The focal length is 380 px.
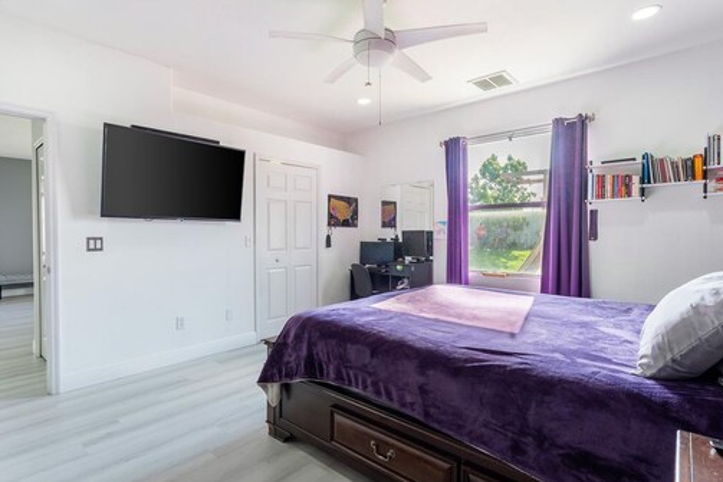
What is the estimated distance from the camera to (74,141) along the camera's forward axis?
9.43 ft

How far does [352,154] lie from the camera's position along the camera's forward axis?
5444 mm

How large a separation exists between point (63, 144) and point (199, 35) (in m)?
1.36

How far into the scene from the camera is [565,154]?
12.3ft

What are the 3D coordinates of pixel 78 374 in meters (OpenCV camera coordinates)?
(-2.24, 1.05, 2.91)

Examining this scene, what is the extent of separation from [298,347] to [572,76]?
3.59 metres

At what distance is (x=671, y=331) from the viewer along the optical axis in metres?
1.40

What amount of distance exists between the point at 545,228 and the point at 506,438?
9.48ft

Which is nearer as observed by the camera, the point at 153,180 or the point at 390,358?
the point at 390,358

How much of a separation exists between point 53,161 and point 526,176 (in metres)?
4.35

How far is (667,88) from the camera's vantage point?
3.32 meters

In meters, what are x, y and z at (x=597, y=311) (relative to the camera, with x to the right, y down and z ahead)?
(1.53, 0.46, 2.59)

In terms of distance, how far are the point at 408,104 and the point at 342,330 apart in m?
3.22

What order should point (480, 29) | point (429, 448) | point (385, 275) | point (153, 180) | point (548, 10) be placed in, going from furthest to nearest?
1. point (385, 275)
2. point (153, 180)
3. point (548, 10)
4. point (480, 29)
5. point (429, 448)

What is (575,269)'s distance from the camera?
367cm

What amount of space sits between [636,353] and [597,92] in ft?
9.44

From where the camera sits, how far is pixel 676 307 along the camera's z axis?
4.94 feet

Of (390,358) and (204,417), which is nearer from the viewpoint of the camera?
(390,358)

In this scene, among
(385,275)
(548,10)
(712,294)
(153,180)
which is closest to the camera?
(712,294)

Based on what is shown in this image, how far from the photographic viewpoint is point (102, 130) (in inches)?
118

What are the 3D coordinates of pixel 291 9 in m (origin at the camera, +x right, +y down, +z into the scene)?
(-0.48, -1.55, 2.49)

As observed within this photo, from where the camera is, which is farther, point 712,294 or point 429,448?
point 429,448

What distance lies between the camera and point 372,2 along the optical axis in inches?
84.4
